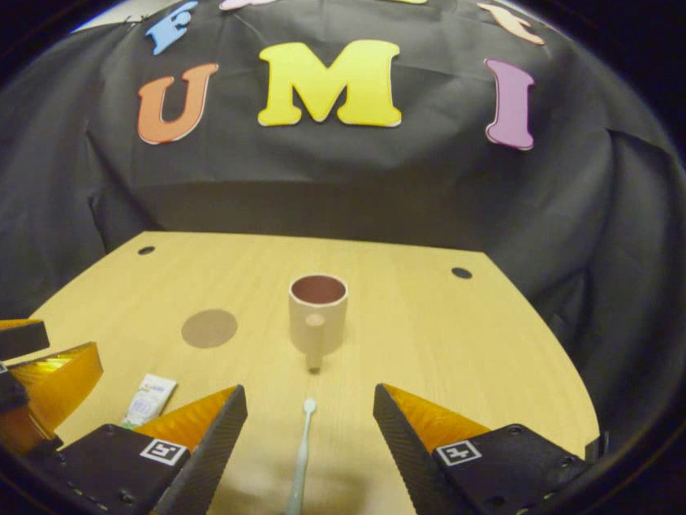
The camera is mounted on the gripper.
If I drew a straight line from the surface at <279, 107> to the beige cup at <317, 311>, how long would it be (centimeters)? 55.3 centimeters
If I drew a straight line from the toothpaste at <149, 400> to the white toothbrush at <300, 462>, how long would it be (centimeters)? 20.0 centimeters
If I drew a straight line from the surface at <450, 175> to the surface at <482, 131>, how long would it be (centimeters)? 16.8 centimeters
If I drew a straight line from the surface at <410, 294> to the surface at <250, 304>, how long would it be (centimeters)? 29.9 centimeters
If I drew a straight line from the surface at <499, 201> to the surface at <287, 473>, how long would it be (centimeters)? 77.0 centimeters
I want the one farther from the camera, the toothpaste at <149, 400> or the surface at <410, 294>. the surface at <410, 294>
